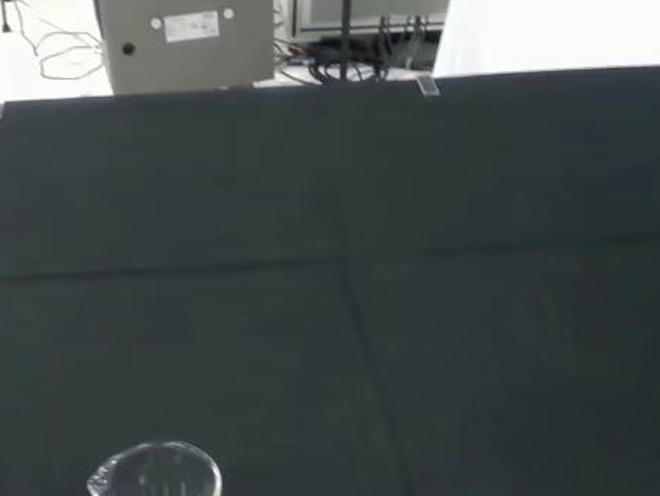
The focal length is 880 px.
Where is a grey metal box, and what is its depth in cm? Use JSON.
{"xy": [176, 35], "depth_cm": 202.5}
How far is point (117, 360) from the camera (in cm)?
68.6
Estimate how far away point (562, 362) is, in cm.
68.3
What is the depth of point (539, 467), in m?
0.60
